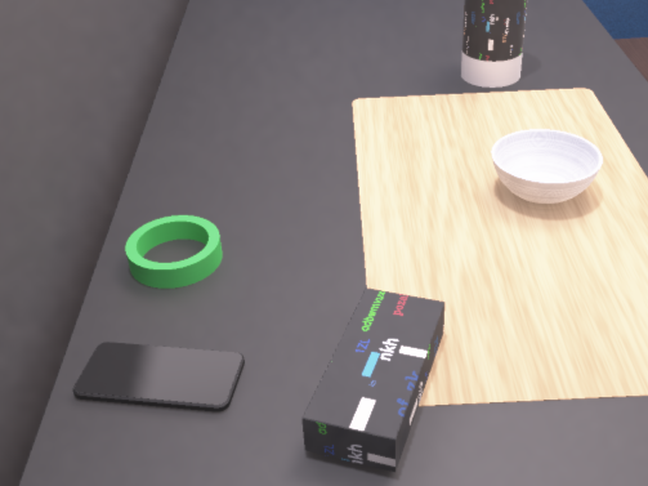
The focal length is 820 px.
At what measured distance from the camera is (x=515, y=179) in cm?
89.0

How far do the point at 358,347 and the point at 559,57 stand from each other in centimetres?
75.6

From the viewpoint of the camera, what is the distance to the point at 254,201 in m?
0.96

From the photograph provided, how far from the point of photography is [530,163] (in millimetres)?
975

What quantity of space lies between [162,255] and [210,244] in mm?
63

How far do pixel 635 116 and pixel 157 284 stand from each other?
67.4 cm

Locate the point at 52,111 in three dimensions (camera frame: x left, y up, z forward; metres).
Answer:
(0.295, 0.143, 0.894)

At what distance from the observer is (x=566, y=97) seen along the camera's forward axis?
3.749 ft

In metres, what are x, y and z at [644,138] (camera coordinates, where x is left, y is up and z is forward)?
(-0.412, 0.134, 1.038)

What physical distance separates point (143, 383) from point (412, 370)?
236 mm

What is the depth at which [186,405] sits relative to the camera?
0.70 m

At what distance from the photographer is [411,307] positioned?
2.404 feet

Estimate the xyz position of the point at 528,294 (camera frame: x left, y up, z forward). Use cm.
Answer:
(-20.1, -5.1, 79.8)

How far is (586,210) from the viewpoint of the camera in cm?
91.1

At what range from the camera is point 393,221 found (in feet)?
3.00

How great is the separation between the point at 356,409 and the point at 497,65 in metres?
0.69

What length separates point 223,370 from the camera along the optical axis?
2.380 ft
